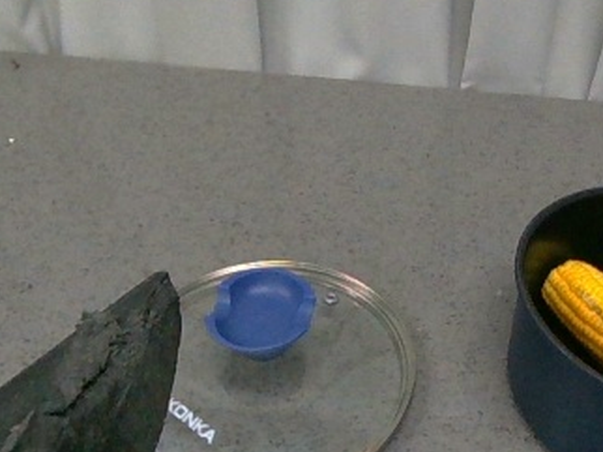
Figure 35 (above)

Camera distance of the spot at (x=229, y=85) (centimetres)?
approx. 72.4 centimeters
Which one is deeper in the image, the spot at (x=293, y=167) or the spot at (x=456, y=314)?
the spot at (x=293, y=167)
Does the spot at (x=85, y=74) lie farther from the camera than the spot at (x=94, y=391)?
yes
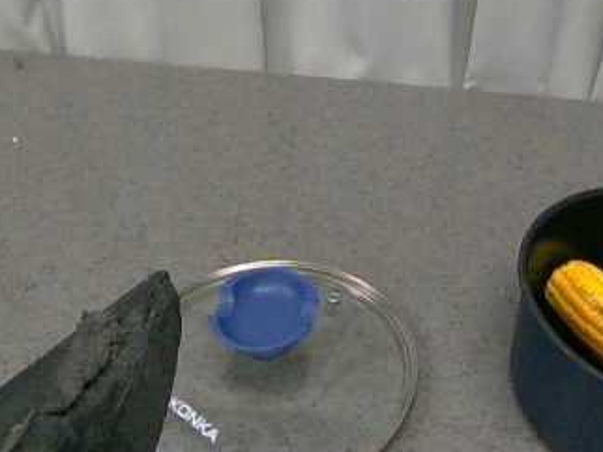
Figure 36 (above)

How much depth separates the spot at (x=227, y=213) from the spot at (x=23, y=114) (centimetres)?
approx. 11.8 centimeters
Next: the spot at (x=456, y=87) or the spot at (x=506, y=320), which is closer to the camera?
the spot at (x=506, y=320)
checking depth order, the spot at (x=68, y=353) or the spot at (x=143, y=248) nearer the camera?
the spot at (x=68, y=353)
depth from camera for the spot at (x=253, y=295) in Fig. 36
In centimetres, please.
approx. 42.6 centimeters
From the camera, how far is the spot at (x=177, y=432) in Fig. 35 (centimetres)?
approx. 41.9 centimeters
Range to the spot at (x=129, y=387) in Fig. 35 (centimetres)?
approx. 8.8 centimeters
